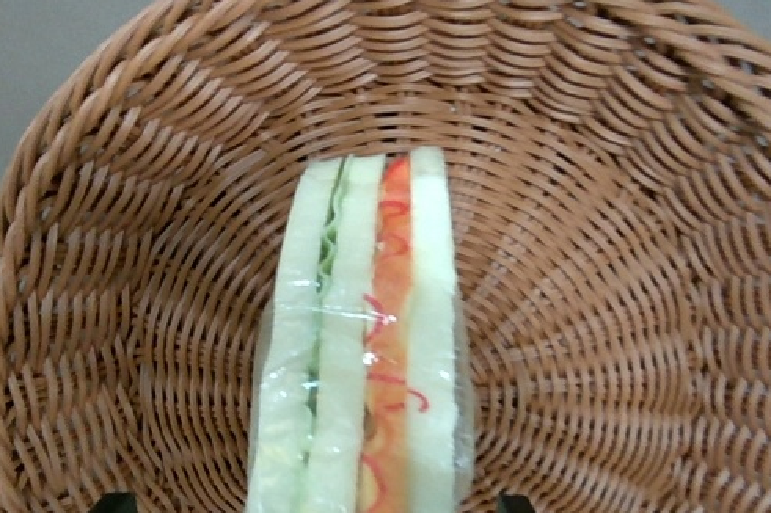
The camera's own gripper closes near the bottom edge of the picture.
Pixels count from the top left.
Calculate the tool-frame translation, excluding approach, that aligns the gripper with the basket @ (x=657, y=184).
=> It's 4.4 in to the right and 3.4 in up.
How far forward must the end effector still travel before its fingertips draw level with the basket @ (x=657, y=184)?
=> It's 2.3 in.
